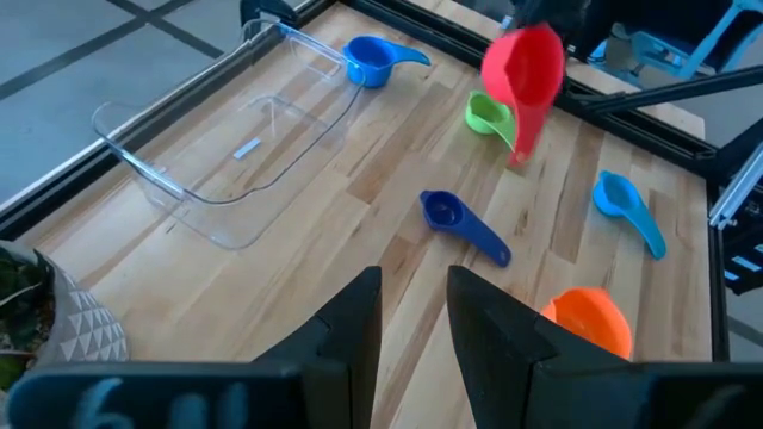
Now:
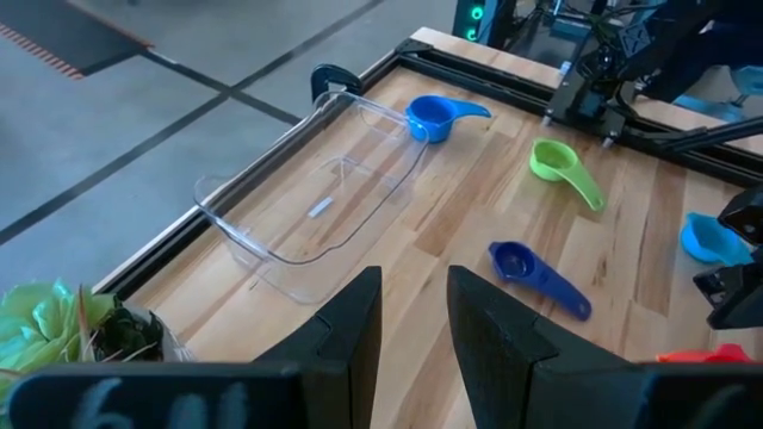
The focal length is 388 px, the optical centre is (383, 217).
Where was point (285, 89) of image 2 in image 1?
[211, 20]
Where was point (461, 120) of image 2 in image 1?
[401, 66]
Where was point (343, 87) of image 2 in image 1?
[277, 18]
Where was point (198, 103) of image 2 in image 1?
[110, 26]
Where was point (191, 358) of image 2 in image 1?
[93, 303]
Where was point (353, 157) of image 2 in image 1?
[285, 97]
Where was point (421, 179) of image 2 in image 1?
[356, 124]
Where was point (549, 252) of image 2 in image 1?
[477, 202]
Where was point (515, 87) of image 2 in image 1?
[456, 37]
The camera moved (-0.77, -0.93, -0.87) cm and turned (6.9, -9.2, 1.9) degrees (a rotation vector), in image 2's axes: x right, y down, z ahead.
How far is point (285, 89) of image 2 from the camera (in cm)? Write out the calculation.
Same point in image 1: (211, 20)
Lens distortion: small
Corrected for the turn = (211, 20) rotated by (-6.9, 9.2, -1.9) degrees = (283, 89)
Parallax in x = 283 - 285 = -2 px, too small to triangulate
Depth ≈ 231.3 cm
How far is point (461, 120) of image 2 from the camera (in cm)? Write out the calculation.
Same point in image 1: (401, 66)
Lens distortion: small
Corrected for the turn = (401, 66) rotated by (-6.9, 9.2, -1.9) degrees = (458, 114)
Parallax in y = 114 - 120 = -6 px, too small to triangulate
Depth ≈ 68.1 cm
